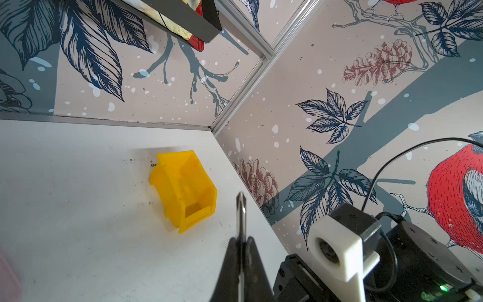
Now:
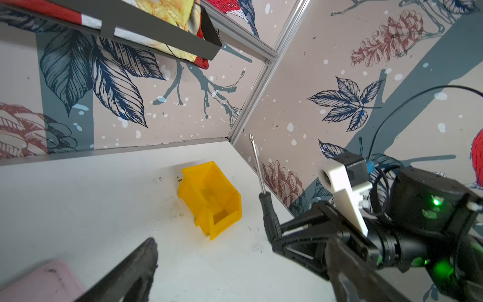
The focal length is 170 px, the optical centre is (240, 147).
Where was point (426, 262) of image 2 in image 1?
moved
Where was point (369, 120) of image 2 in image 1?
[349, 136]
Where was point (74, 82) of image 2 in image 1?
[36, 30]
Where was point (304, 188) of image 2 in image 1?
[279, 190]
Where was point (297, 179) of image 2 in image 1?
[273, 180]
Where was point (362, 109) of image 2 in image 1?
[345, 124]
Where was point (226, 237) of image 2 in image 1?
[195, 231]
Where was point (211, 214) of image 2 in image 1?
[183, 206]
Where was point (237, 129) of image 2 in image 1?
[222, 120]
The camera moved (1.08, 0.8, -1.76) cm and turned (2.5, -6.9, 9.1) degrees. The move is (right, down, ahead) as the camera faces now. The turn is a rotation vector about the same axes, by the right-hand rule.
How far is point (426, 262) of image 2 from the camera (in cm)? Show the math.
Same point in image 1: it moved, so can't triangulate
Depth by eye ≈ 21.2 cm
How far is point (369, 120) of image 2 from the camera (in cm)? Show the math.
Same point in image 1: (349, 136)
Lens distortion: small
With the camera's turn undone = (349, 136) rotated by (-2.5, 6.9, -9.1) degrees = (377, 122)
Disparity in x = 377 - 369 = 8 px, too small to triangulate
Depth by eye ≈ 53.4 cm
